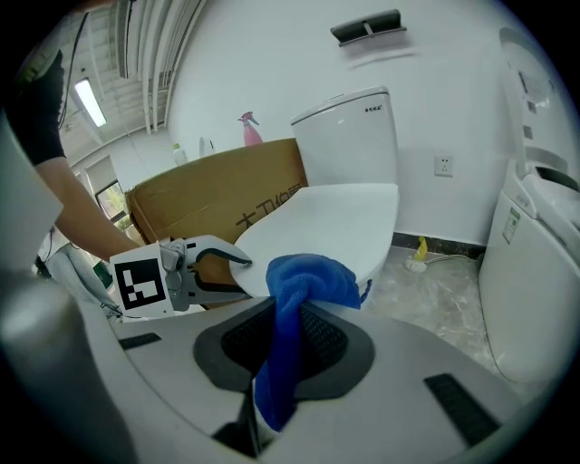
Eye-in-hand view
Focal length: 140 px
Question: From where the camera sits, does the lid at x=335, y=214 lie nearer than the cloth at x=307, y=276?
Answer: No.

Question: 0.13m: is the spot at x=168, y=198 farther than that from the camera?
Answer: Yes.

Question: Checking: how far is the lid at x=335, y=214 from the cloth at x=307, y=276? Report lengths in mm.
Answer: The 3D distance between the lid at x=335, y=214 and the cloth at x=307, y=276 comes to 244mm.

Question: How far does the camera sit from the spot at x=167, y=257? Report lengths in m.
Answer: The spot at x=167, y=257 lies at roughly 0.141m from the camera.

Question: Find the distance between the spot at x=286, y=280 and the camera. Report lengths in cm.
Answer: The z-distance from the camera to the spot at x=286, y=280 is 10.6cm.

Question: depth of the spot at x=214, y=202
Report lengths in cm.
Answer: Along the camera's viewing axis, the spot at x=214, y=202 is 34.9cm out.

